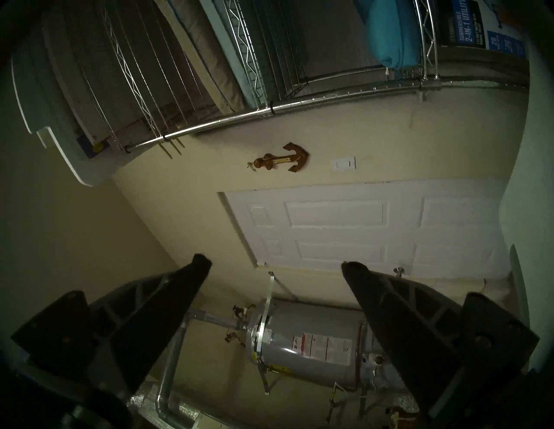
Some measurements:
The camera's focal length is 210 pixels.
Is the surface at (326, 164) at a shallower depth than the surface at (396, 63)? True or false? False.
Is the surface at (261, 170) at a shallower depth than the surface at (279, 5)? True or false? False.
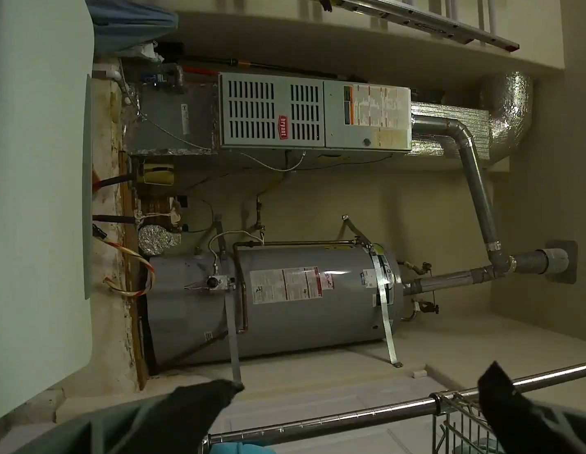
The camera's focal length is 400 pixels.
Is the surface at (79, 322) at a shallower depth than the surface at (532, 362)? True or false? True.
Is the surface at (397, 81) at a shallower depth than the surface at (584, 103)? True or false? False.
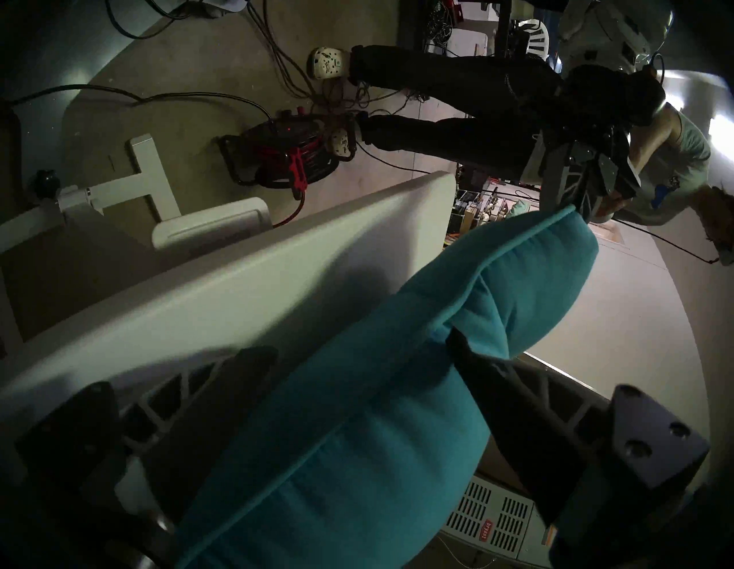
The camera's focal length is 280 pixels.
Is the surface at (401, 52) at a shallower depth than the surface at (210, 97)? True or false? False.
Is the surface at (402, 59) at a shallower depth than the surface at (409, 204)? True or false? False.
